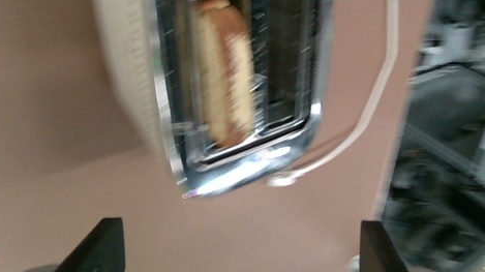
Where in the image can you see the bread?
x=225, y=70
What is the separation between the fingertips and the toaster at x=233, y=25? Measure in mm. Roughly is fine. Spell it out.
One hundred thirty-five millimetres.
